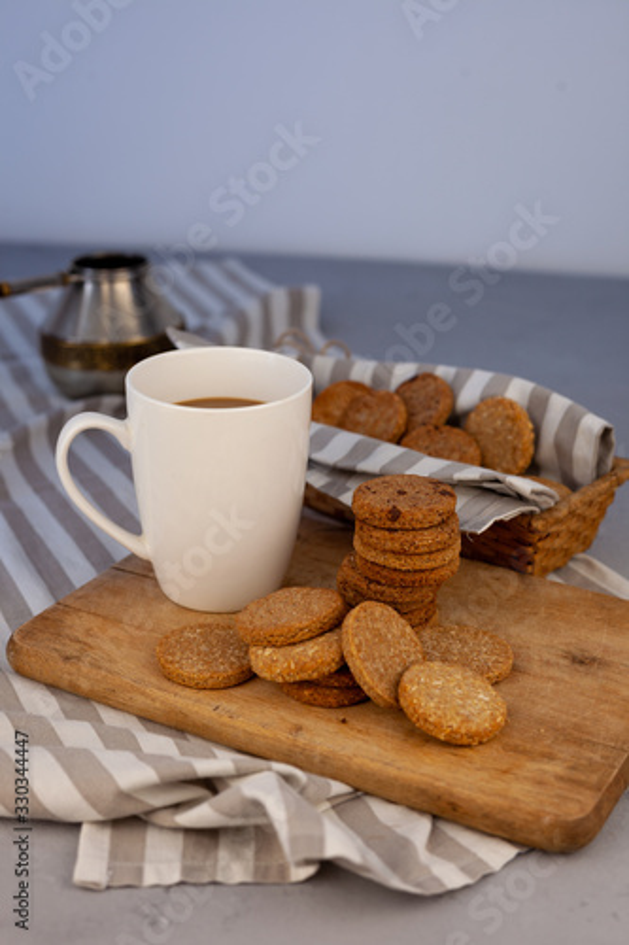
width of the mug handle at (78, 494)?
A: 60 mm
B: 32 mm
=> B
need width of the stack of cookies at (401, 545)
A: 14 mm
B: 27 mm
C: 54 mm
=> C
Work out how long the mug handle at (78, 494) is.
A: 24 mm
B: 40 mm
C: 67 mm
D: 113 mm
=> C
Next: overall length of the round oat cookie at (289, 617).
A: 44 mm
B: 91 mm
=> A
